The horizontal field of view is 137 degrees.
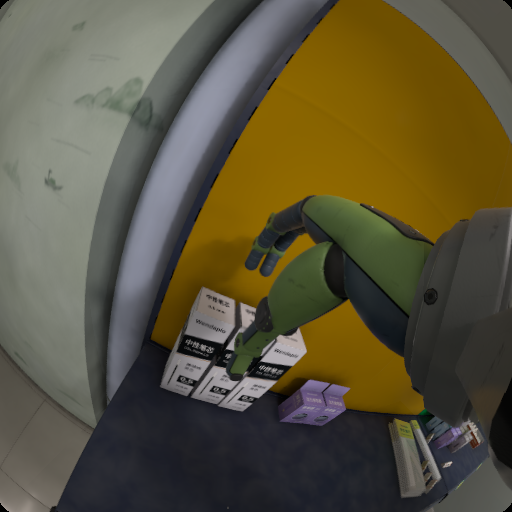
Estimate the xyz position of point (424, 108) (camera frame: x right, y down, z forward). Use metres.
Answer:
(0.254, -0.222, 0.197)

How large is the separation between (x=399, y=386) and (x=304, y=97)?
0.635 metres

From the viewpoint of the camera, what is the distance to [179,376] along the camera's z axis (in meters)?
0.269

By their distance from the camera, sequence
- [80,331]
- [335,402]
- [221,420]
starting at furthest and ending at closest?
[80,331] → [335,402] → [221,420]

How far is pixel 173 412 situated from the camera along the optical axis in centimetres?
25.3

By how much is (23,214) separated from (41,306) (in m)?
0.249

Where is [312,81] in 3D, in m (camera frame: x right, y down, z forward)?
(0.072, -0.223, 0.204)

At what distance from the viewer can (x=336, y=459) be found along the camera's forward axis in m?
0.268

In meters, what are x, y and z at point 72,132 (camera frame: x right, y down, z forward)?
(-0.312, -0.210, 0.225)

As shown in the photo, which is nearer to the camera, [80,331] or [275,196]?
[275,196]

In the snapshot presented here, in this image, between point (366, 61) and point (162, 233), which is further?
point (162, 233)

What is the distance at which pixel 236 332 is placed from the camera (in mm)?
240

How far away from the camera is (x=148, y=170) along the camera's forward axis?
368 millimetres

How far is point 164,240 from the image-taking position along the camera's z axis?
0.376m

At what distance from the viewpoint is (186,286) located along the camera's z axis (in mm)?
306

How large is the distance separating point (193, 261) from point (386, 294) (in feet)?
0.885

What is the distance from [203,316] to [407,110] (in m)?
0.391

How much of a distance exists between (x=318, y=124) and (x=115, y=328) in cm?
59.8

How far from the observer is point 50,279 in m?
0.324

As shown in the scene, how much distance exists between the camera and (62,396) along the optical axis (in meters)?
0.562

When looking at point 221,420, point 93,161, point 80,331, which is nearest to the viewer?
point 93,161

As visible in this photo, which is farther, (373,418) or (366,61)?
(373,418)

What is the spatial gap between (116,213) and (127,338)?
32.3cm
